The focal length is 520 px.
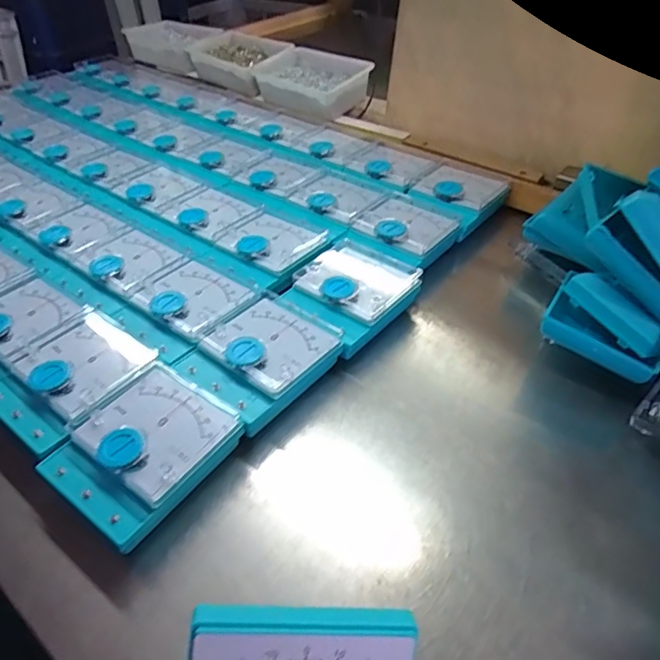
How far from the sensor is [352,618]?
0.227 m

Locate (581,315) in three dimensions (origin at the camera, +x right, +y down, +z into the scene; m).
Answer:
(0.231, -0.013, 0.475)

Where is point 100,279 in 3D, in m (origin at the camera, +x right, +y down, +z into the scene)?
(-0.227, -0.050, 0.512)

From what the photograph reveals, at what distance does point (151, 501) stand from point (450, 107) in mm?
612

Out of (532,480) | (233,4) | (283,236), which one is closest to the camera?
(532,480)

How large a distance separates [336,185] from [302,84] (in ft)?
0.884

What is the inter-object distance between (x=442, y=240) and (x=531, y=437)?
23.4 cm

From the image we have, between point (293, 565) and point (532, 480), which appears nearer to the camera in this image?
point (293, 565)

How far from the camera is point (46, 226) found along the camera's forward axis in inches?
23.17

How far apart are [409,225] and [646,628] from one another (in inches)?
15.95

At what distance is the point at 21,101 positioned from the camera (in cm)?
89.8

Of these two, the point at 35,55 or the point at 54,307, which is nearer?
the point at 54,307

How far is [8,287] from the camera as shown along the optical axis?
0.500 m

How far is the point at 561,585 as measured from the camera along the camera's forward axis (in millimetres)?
329

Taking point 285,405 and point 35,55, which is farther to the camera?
point 35,55

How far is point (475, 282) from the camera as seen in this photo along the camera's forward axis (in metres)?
0.560

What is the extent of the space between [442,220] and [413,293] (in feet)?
0.409

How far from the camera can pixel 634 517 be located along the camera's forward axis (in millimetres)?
365

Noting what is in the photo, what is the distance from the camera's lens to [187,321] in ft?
1.519

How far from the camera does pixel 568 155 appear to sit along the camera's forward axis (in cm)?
63.6

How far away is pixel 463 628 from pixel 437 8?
0.687m

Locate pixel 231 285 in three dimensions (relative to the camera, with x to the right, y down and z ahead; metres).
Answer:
(-0.097, -0.044, 0.509)

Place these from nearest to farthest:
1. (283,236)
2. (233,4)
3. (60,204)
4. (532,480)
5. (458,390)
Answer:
1. (532,480)
2. (458,390)
3. (283,236)
4. (60,204)
5. (233,4)
